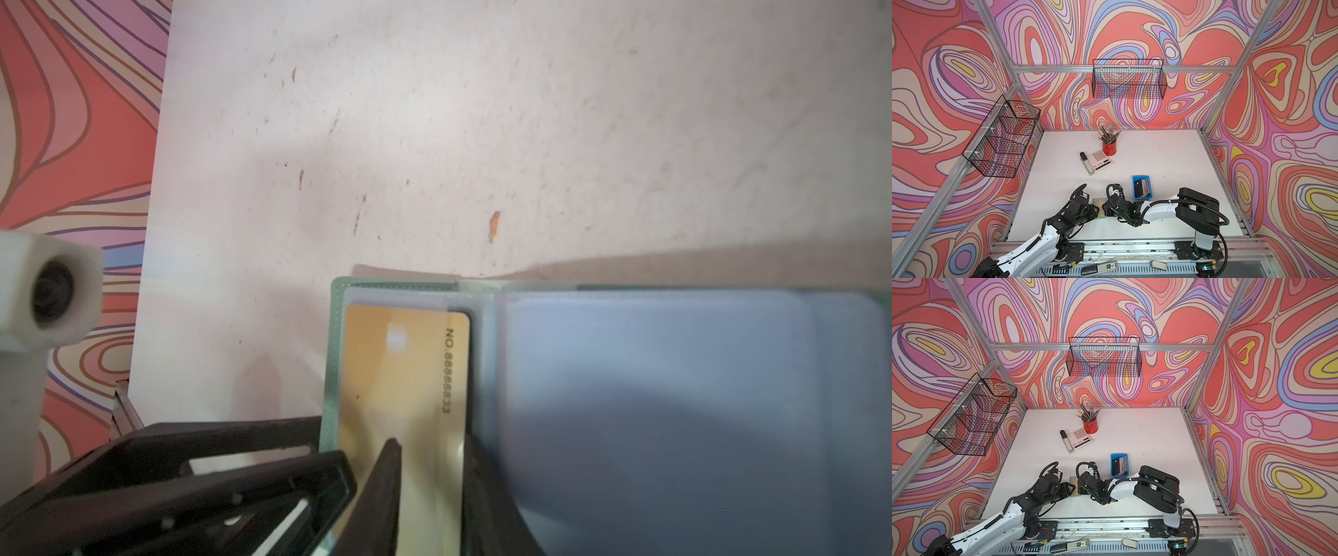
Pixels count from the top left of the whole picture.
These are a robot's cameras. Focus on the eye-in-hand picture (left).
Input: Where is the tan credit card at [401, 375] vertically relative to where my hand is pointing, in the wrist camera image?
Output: Up 13 mm.
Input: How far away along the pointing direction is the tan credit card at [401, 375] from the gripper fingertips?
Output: 18 mm.
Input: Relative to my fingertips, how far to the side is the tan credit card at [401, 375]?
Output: Left 8 mm.
